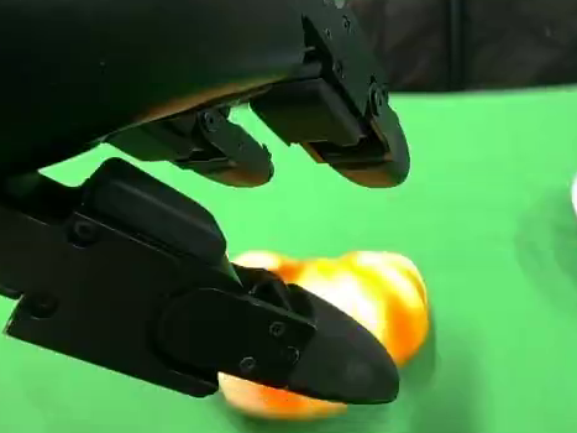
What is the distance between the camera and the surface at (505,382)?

about 198 mm

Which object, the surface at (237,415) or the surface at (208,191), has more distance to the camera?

the surface at (208,191)

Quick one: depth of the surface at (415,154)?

about 419 mm

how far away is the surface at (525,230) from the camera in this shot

about 287 mm

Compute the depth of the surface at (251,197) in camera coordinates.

about 404 mm

